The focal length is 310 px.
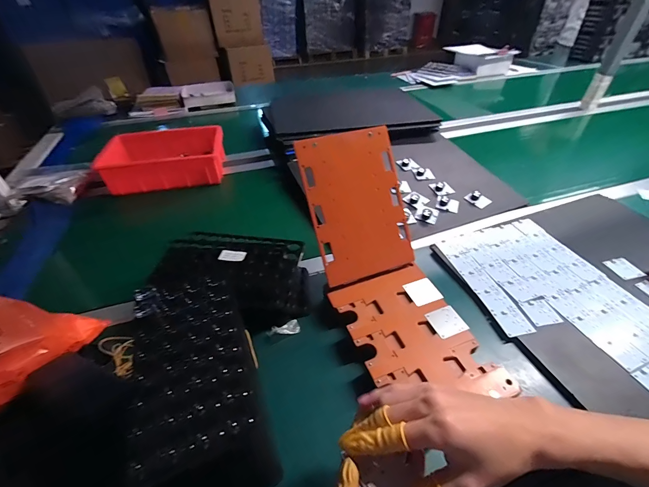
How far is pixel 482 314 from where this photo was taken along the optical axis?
1.637 feet

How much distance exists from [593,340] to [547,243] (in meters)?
0.211

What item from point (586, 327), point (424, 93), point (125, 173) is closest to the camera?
point (586, 327)

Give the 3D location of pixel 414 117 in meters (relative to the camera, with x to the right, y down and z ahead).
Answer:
(0.476, -0.670, 1.625)

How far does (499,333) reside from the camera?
1.541 ft

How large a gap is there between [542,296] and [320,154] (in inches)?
17.01

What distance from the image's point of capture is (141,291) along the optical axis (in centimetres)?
33.2

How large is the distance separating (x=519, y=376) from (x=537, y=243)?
0.969 ft

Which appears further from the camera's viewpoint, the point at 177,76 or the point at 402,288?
the point at 177,76

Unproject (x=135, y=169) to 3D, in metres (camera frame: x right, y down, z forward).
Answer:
(-0.462, -0.182, 0.747)

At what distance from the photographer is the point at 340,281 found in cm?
49.4

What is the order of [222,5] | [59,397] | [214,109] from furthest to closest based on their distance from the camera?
1. [222,5]
2. [214,109]
3. [59,397]

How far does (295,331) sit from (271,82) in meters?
2.360

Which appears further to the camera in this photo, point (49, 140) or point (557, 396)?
point (49, 140)

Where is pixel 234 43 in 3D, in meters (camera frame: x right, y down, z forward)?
(-0.639, -1.422, 2.171)

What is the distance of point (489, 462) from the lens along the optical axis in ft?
0.765

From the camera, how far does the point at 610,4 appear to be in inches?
56.45

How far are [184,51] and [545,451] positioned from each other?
265.4 centimetres

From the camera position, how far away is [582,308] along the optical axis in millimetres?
485

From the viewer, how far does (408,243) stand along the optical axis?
0.522 meters

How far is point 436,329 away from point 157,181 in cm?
72.4

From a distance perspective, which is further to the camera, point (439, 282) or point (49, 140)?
point (49, 140)

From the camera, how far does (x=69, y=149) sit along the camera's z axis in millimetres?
981
